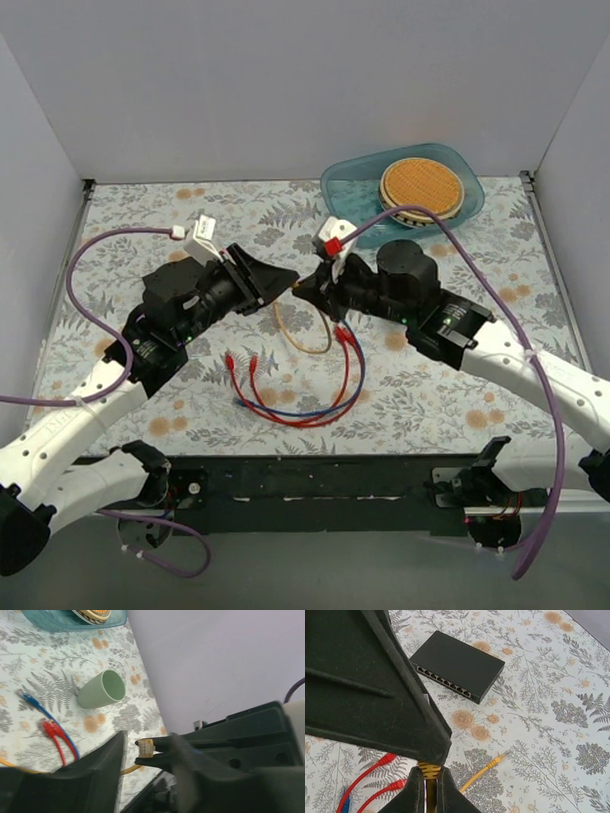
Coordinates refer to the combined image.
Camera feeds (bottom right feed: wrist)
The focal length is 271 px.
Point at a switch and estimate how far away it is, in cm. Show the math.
Pixel: (457, 675)
Endpoints: (421, 646), (492, 683)
Size in pixels = √((492 − 421)² + (683 − 646)²) = 80 px
Actual size ≈ 15.9 cm
Distance from the camera = focal length × actual size / size in pixels = 271 × 15.9 / 80 = 53.9 cm
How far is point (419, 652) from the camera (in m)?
0.523
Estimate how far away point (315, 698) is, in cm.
11.2
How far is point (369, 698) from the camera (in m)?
0.113
